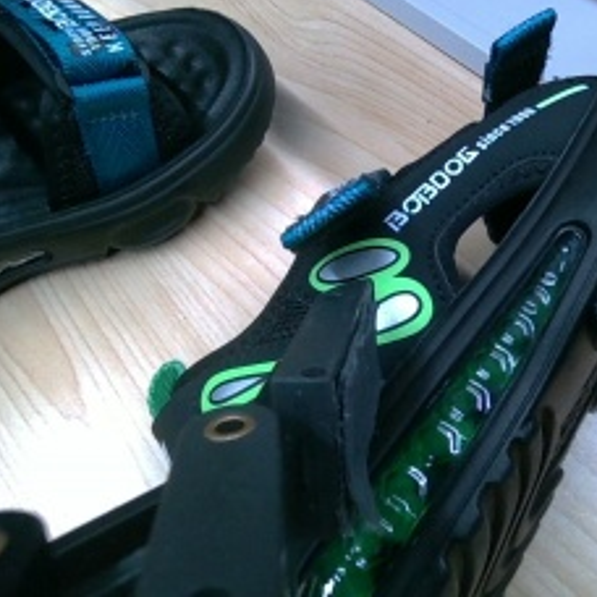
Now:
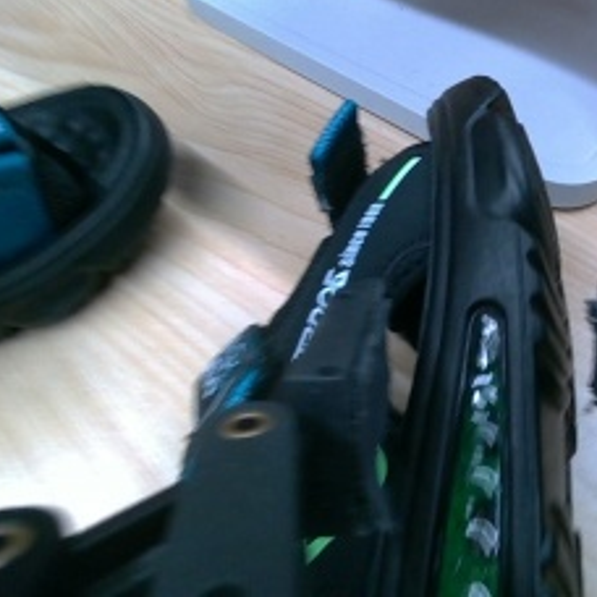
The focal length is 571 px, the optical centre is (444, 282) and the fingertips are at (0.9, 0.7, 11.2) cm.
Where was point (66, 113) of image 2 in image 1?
[173, 37]
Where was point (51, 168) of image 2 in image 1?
[166, 95]
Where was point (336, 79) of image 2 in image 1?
[431, 27]
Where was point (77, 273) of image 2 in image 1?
[177, 201]
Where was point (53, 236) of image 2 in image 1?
[160, 163]
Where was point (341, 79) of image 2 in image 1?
[437, 28]
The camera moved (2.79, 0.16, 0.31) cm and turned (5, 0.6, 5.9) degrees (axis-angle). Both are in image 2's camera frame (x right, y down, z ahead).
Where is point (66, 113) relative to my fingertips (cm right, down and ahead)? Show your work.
Same point in image 1: (173, 37)
Lens distortion: small
Corrected for the turn = (173, 37) rotated by (-5, -0.6, -5.9) degrees = (153, 121)
Parallax in x = 153 − 66 = 87 px
Pixels from centre = 153 − 444 = -291 px
Depth = (focal length × move right − pixels from centre × move ahead) ÷ parallax = (571 × 2.79 − (-291) × 0.31) ÷ 87 = (1593.09 − (-90.21)) ÷ 87 = 1683.3 ÷ 87 = 19.3 cm
Right of the camera ≈ -12.9 cm
Down from the camera ≈ -5.8 cm
From the fingertips = (right, down, depth) − fingertips = (-12.9, -5.8, 19.3) − (0.9, 0.7, 11.2) = (-13.8, -6.5, 8.1) cm
Is that point where the fingertips would close? no
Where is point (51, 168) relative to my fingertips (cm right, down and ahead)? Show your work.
Same point in image 1: (166, 95)
Lens distortion: small
Corrected for the turn = (166, 95) rotated by (-5, -0.6, -5.9) degrees = (150, 177)
Parallax in x = 150 − 51 = 99 px
Pixels from centre = 150 − 444 = -294 px
Depth = (focal length × move right − pixels from centre × move ahead) ÷ parallax = (571 × 2.79 − (-294) × 0.31) ÷ 99 = (1593.09 − (-91.14)) ÷ 99 = 1684.23 ÷ 99 = 17.0 cm
Right of the camera = (x − centre x) × depth ÷ focal length = (51 − 444) × 17.0 ÷ 571 = -11.7 cm
Down from the camera = (y − centre y) × depth ÷ focal length = (168 − 282) × 17.0 ÷ 571 = -3.4 cm
From the fingertips = (right, down, depth) − fingertips = (-11.7, -3.4, 17.0) − (0.9, 0.7, 11.2) = (-12.6, -4.1, 5.8) cm
Is that point where the fingertips would close? no
